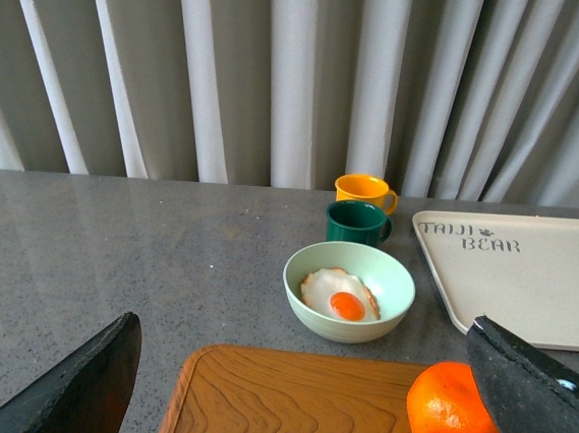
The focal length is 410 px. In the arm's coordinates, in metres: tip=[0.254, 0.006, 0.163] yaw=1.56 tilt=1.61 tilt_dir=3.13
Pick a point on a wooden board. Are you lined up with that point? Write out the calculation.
Wooden board: pixel (285, 418)
Where the gripper would land if lowered straight down: below the picture
Error right in the picture ≈ 0.015 m
Error up in the picture ≈ 0.136 m
Picture right, in the arm's axes = (cos(yaw), sin(yaw)) = (cos(1.56), sin(1.56)) = (0.011, 1.000)
Picture up, in the arm's axes = (-sin(yaw), cos(yaw)) = (-1.000, 0.011)
Move = error right · picture right + error up · picture up = 0.015 · (0.011, 1.000) + 0.136 · (-1.000, 0.011) = (-0.136, 0.016) m
Target = tip + move = (0.254, 0.006) + (-0.136, 0.016) = (0.118, 0.022) m
Length of the move = √((-0.136)² + 0.016²) = 0.137 m
Lined up (within 0.02 m)? 0.137 ≥ 0.02, so no
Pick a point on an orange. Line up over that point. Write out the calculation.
Orange: pixel (454, 418)
Where the gripper would land if lowered straight down: below the picture
Error right in the picture ≈ 0.121 m
Error up in the picture ≈ 0.098 m
Picture right, in the arm's axes = (cos(yaw), sin(yaw)) = (cos(1.56), sin(1.56)) = (0.011, 1.000)
Picture up, in the arm's axes = (-sin(yaw), cos(yaw)) = (-1.000, 0.011)
Move = error right · picture right + error up · picture up = 0.121 · (0.011, 1.000) + 0.098 · (-1.000, 0.011) = (-0.097, 0.122) m
Target = tip + move = (0.254, 0.006) + (-0.097, 0.122) = (0.157, 0.128) m
Length of the move = √((-0.097)² + 0.122²) = 0.156 m
Lined up before the move (within 0.02 m)? 0.156 ≥ 0.02, so no
